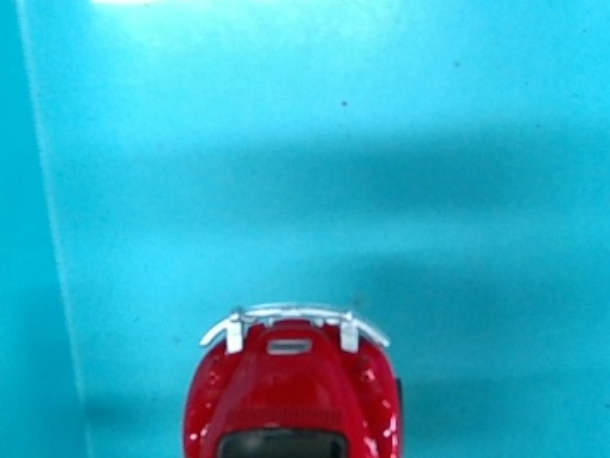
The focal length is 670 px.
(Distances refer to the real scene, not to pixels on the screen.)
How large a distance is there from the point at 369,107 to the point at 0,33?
0.404 feet

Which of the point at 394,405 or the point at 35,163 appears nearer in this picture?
the point at 394,405

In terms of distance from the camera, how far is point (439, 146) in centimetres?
24.2

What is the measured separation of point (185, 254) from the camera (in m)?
0.252

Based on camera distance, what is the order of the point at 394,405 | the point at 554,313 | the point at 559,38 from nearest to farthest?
the point at 394,405 < the point at 559,38 < the point at 554,313

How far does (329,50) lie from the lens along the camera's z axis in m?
0.236

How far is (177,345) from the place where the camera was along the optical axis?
0.851 ft

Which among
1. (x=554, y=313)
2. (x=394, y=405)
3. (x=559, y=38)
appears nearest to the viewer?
(x=394, y=405)

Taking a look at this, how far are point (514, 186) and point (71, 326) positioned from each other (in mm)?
176

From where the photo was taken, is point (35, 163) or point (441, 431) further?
point (441, 431)

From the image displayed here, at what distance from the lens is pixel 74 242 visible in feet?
0.820

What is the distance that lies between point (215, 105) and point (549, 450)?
192 millimetres

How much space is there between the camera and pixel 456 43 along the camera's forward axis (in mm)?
235

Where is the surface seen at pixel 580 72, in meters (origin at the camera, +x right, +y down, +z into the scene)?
(0.099, -0.056, 0.235)

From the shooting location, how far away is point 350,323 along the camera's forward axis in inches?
6.01

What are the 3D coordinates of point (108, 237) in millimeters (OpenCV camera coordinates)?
(-72, 3, 250)

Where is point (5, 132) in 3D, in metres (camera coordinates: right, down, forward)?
(-0.096, -0.031, 0.222)

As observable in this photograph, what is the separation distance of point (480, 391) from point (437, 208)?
3.06 inches

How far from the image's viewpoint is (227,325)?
154 millimetres

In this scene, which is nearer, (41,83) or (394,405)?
(394,405)

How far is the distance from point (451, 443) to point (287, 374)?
0.155 m

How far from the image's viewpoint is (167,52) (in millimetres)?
237

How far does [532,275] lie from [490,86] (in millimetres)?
74
